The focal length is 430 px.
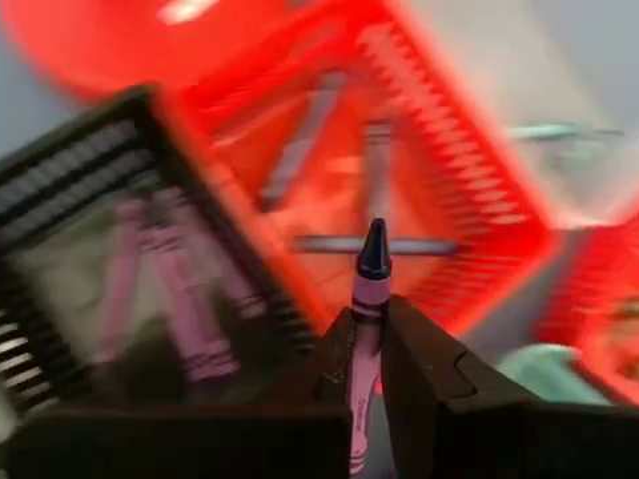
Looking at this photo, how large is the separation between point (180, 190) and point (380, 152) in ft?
0.362

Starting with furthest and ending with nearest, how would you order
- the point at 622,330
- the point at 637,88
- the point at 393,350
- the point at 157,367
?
the point at 637,88 > the point at 622,330 > the point at 157,367 > the point at 393,350

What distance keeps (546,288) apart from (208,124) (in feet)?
0.683

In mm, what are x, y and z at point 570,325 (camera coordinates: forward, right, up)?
(223, 129, -44)

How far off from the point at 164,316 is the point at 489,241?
17.4cm

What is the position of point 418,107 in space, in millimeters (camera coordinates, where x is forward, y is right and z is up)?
(222, 50, 67)

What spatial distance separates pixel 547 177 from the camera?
25.3cm

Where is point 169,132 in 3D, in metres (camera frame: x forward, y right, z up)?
(0.173, -0.061, 0.043)

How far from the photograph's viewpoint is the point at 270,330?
22.1cm

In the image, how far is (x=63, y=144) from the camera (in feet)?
0.536

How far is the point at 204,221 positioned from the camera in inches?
8.51

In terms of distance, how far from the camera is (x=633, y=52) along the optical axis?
11.24 inches

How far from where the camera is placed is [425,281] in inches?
9.37

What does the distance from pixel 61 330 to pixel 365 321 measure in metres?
0.173

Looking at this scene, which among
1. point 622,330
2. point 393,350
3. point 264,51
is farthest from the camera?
point 622,330

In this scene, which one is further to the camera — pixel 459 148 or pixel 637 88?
pixel 637 88

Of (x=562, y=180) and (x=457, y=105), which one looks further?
(x=562, y=180)

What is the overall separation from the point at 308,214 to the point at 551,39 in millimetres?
194

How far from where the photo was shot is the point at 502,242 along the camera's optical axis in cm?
22.4

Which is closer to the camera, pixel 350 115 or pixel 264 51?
pixel 264 51

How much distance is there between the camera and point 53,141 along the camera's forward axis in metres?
0.159

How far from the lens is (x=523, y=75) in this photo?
0.267 m

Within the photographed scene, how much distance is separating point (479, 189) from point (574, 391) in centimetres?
10.8
